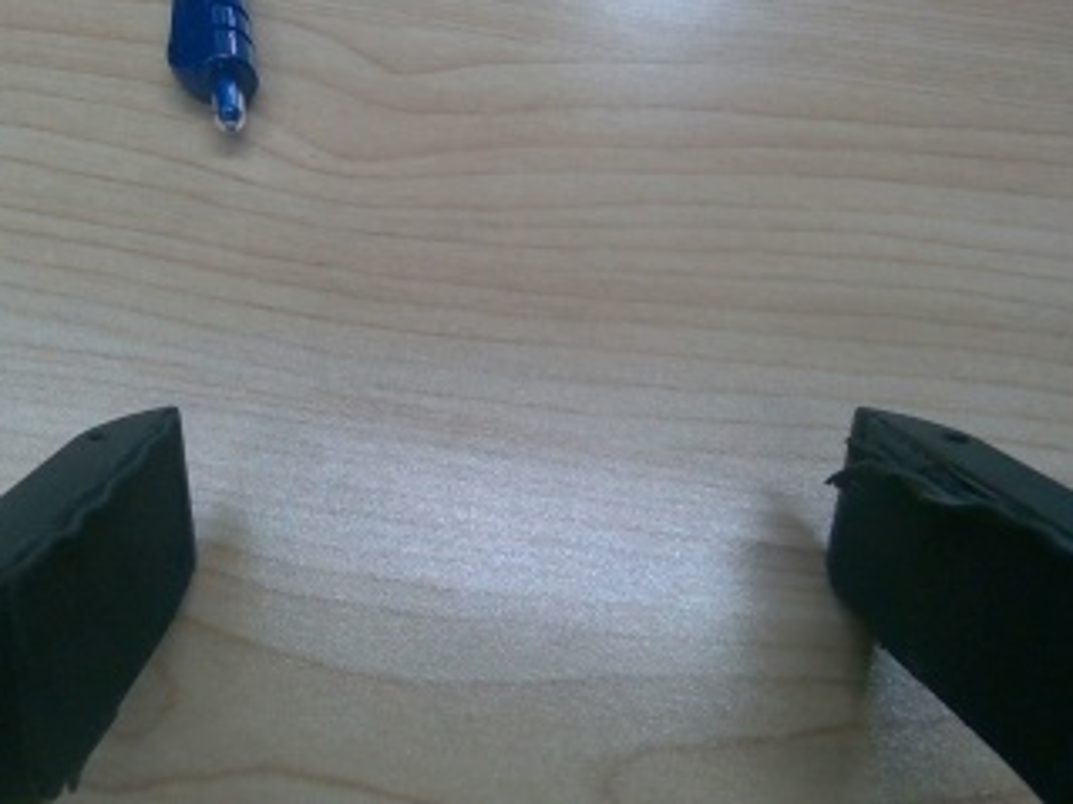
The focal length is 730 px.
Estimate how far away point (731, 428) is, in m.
0.11
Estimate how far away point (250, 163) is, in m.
0.13
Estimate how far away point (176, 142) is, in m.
0.14
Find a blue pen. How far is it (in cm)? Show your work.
Position in the image: (213, 45)
Edge pixels: (169, 65), (253, 65)
Size in pixels = 253 - 169 = 84 px
True size ~ 1.6 cm
Depth = focal length * true size / size in pixels = 730 * 1.6 / 84 = 13.9 cm
